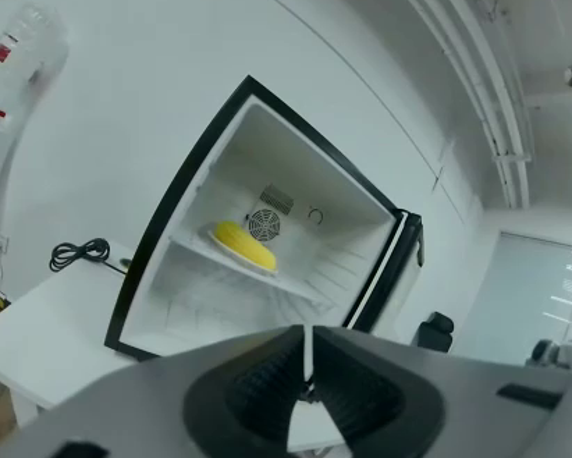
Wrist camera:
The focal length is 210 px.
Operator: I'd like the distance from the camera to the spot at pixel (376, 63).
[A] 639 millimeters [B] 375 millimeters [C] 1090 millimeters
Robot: C
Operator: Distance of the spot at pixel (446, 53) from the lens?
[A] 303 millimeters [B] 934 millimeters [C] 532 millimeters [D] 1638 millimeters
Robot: B
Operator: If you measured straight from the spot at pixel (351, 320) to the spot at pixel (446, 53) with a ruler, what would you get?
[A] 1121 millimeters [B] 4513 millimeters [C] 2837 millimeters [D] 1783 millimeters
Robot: D
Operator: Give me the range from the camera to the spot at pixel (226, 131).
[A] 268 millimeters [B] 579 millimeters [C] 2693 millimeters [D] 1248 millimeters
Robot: A
